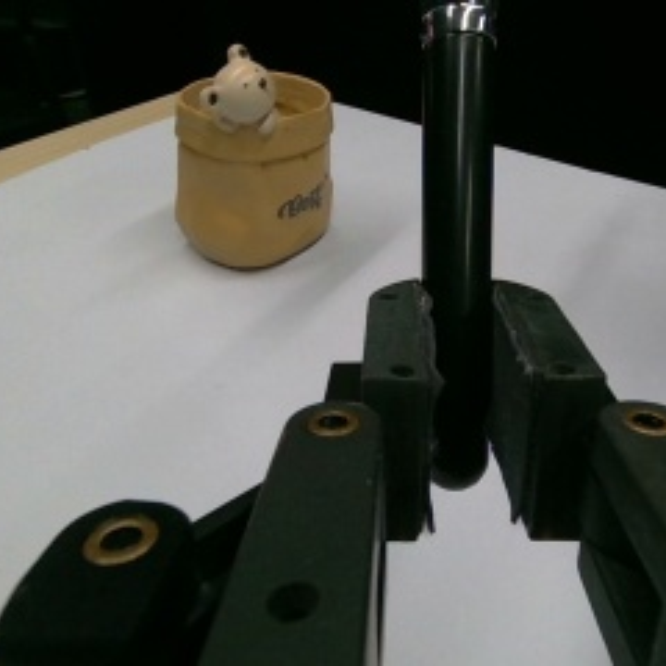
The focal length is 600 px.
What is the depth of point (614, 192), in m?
0.42
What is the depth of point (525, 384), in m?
0.08
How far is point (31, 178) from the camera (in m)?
0.38
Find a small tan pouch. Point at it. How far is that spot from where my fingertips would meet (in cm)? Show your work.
Where the fingertips would meet: pixel (469, 343), depth ≈ 11.2 cm
Small tan pouch: pixel (253, 187), depth ≈ 28.7 cm
Ahead = object depth - fingertip depth = 28.7 - 11.2 = 17.5 cm
Right of the fingertips ≈ -8.7 cm
Down from the fingertips ≈ -7.2 cm
Straight-line distance = √(ahead² + right² + down²) = √(17.5² + (-8.7)² + (-7.2)²) = 20.8 cm
